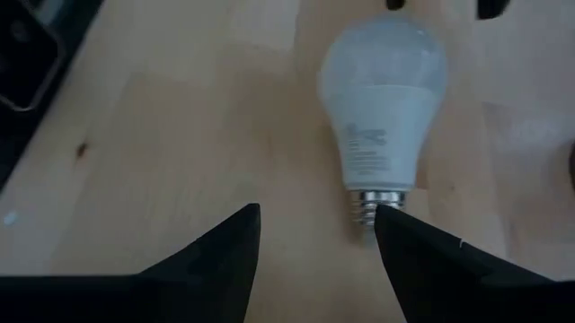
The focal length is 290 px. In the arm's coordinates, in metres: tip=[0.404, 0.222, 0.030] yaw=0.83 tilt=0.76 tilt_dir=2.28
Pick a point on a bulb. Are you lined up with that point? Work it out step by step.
Bulb: pixel (382, 84)
Spot straight below the gripper: (304, 227)
Gap right in the picture ~ 0.023 m
Gap up in the picture ~ 0.049 m
Picture right, in the arm's axes = (cos(yaw), sin(yaw)) = (cos(0.83), sin(0.83)) = (0.675, 0.738)
Picture up, in the arm's axes = (-sin(yaw), cos(yaw)) = (-0.738, 0.675)
Move = gap right * picture right + gap up * picture up = 0.023 * (0.675, 0.738) + 0.049 * (-0.738, 0.675) = (-0.021, 0.050) m
New position = tip + move = (0.404, 0.222) + (-0.021, 0.050) = (0.383, 0.272) m
Distance to move = sqrt((-0.021)**2 + 0.050**2) = 0.054 m
Lined up (within 0.02 m)? 0.054 >= 0.02, so no
